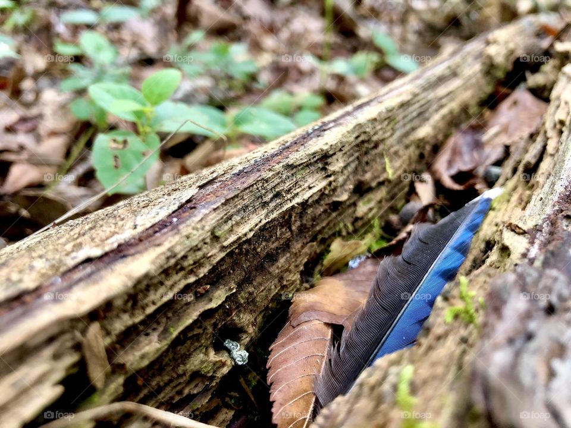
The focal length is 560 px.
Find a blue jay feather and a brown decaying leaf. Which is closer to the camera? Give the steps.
Blue jay feather: pixel (401, 296), depth ≈ 17.2 cm
Brown decaying leaf: pixel (488, 139), depth ≈ 26.0 cm
Comparison: 17.2 < 26.0
Closer to the camera: blue jay feather
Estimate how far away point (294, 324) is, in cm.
17.8
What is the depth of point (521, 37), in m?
0.311
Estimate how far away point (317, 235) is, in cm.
19.8
